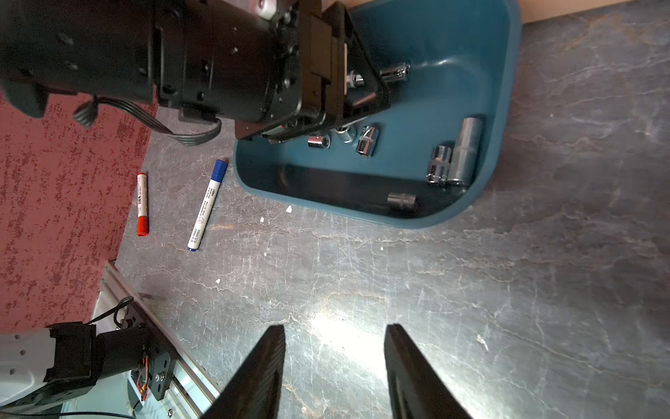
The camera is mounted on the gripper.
Q1. Please estimate the fingertips' distance from the shallow dark teal tub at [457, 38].
a: 22.7 centimetres
b: 36.6 centimetres
c: 59.0 centimetres
A1. a

